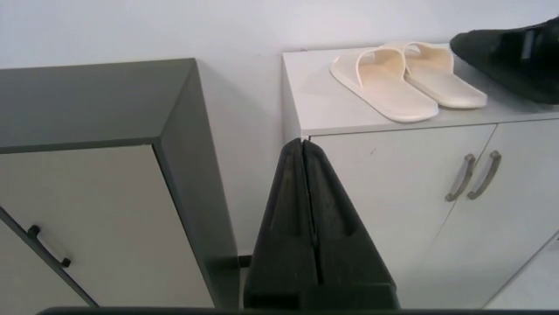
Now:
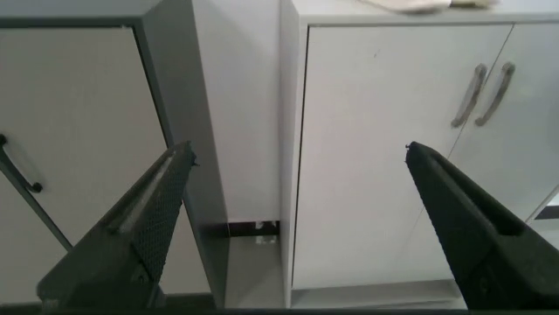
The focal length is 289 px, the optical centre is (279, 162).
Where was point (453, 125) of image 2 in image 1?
[447, 199]
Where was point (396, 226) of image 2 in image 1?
[397, 277]
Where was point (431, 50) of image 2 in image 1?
[423, 147]
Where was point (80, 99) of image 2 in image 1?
[106, 198]
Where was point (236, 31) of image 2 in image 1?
[241, 96]
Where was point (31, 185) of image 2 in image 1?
[60, 261]
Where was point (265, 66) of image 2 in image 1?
[269, 123]
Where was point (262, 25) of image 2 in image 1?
[266, 90]
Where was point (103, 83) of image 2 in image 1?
[126, 186]
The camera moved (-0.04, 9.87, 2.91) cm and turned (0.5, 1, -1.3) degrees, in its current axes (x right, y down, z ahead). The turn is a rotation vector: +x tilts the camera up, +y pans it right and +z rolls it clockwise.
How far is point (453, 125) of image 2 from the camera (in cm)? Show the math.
In image 1: (447, 199)
Lens distortion: small
Without the rotation = (447, 199) rotated by (-0.5, -1, 1.3) degrees = (440, 205)
Shift in y = 205 − 125 = 80 px
Pixels from centre = 205 − 162 = 43 px
Depth = (focal length × move down − pixels from centre × move ahead) ÷ shift = (289 × 9.87 − 43 × 2.91) ÷ 80 = (2852.43 − 125.13) ÷ 80 = 2727.3 ÷ 80 = 34.1 cm
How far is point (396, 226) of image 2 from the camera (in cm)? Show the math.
In image 1: (397, 277)
Lens distortion: small
Without the rotation = (397, 277) rotated by (-0.5, -1, 1.3) degrees = (389, 282)
Shift in y = 282 − 226 = 56 px
Pixels from centre = 282 − 162 = 120 px
Depth = (focal length × move down − pixels from centre × move ahead) ÷ shift = (289 × 9.87 − 120 × 2.91) ÷ 56 = (2852.43 − 349.2) ÷ 56 = 2503.23 ÷ 56 = 44.7 cm
